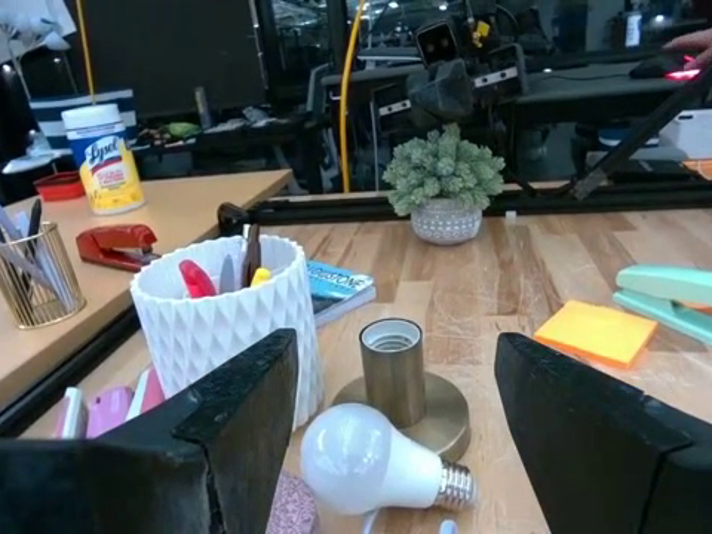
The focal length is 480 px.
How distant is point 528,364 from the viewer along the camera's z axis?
0.09m

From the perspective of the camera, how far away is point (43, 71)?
321.1cm

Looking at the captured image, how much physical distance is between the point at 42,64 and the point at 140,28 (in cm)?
129.8

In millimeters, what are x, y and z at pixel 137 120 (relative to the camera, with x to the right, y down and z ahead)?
(-1187, -791, 2571)

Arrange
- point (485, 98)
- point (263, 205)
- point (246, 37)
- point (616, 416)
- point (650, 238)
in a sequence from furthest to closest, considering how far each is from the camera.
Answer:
point (246, 37) > point (263, 205) > point (650, 238) > point (485, 98) > point (616, 416)

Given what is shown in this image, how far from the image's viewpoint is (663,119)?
0.62 meters

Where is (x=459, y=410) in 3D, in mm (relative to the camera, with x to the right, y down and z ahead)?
(70, 97, 326)

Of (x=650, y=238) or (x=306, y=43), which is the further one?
(x=306, y=43)

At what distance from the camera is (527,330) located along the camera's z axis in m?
0.43

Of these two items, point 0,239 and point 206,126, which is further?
point 206,126

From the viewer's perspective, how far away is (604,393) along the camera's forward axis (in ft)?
0.24

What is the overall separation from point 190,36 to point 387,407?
101.12 inches

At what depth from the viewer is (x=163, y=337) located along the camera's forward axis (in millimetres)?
290

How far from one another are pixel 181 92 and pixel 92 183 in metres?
1.71

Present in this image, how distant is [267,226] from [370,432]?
604 mm

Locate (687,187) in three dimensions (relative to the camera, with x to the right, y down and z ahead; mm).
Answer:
(464, -111, 680)

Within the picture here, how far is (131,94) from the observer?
8.344 feet

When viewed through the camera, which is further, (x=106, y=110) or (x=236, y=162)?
(x=236, y=162)

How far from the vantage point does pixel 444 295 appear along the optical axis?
510 millimetres

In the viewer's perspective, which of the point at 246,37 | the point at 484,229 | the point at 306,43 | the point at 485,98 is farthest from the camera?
the point at 306,43

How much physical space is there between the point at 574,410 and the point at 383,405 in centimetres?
24.3

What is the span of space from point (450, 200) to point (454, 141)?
72mm

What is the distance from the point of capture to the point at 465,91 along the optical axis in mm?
520
